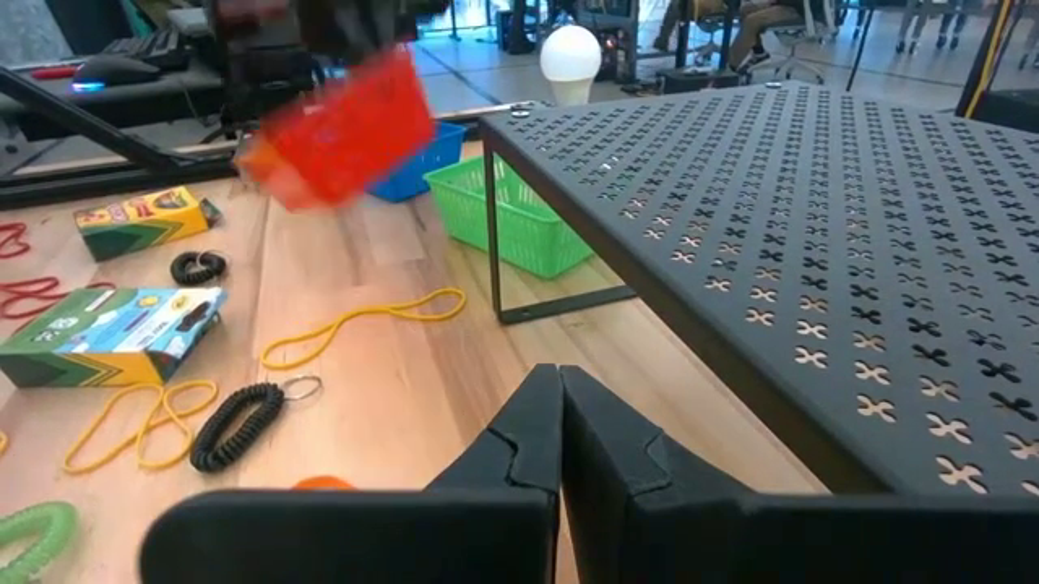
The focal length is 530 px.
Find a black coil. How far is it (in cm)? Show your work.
Pixel: (215, 455)
Edge pixels: (197, 467), (274, 383)
Apparent span = sqrt((274 - 197)**2 + (467 - 383)**2) = 114 px
True span ~ 5.8 cm
Depth = focal length * true span / apparent span = 530 * 5.8 / 114 = 27.0 cm
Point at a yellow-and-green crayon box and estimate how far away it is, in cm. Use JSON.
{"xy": [132, 226], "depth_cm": 47.6}
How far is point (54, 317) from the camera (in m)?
0.341
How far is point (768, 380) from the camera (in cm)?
10.6
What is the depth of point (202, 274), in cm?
42.3
